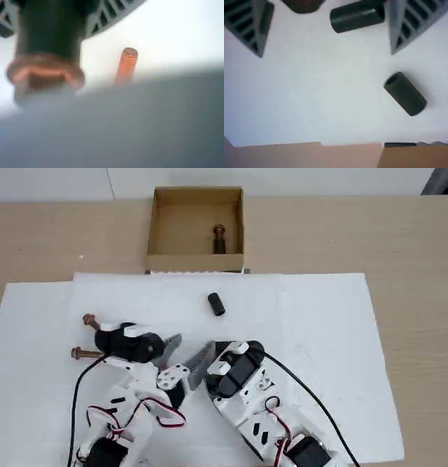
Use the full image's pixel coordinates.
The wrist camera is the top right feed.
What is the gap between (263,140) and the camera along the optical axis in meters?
0.200

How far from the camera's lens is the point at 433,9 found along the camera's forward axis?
0.062 meters

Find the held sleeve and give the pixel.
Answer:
(357, 15)

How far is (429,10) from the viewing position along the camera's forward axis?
0.204 ft
